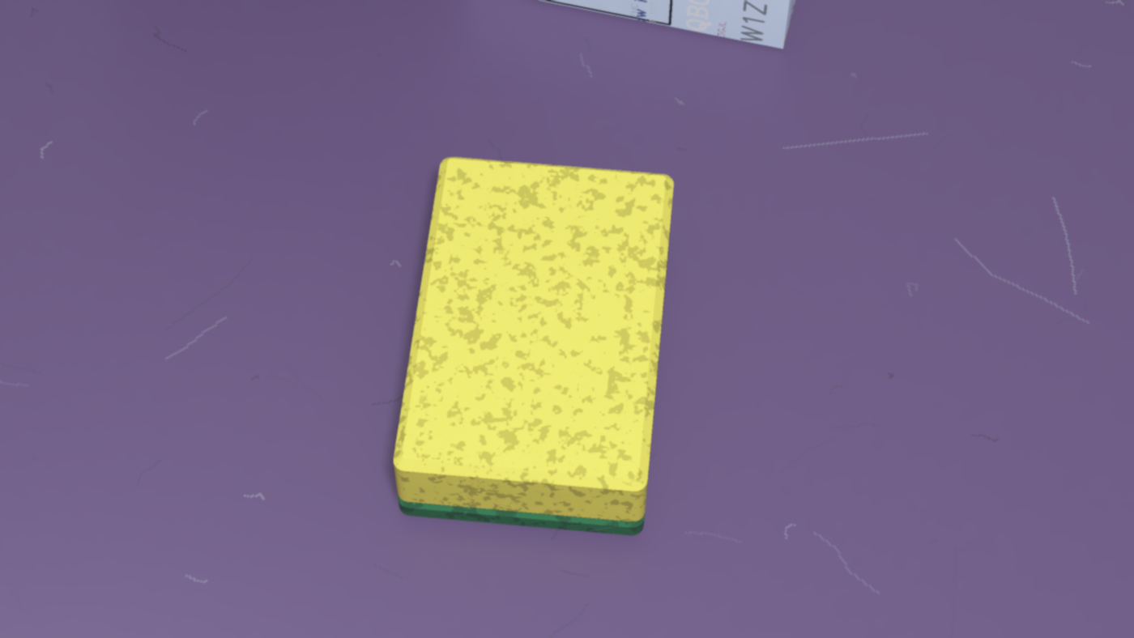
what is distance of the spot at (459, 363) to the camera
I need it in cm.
51.9 cm
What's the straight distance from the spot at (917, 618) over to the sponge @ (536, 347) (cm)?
10.6 cm
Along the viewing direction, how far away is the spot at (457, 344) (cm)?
52.2 cm
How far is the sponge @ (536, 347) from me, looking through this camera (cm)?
52.2 cm
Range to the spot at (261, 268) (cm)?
56.3 cm
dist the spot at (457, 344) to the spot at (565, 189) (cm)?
5.1 cm
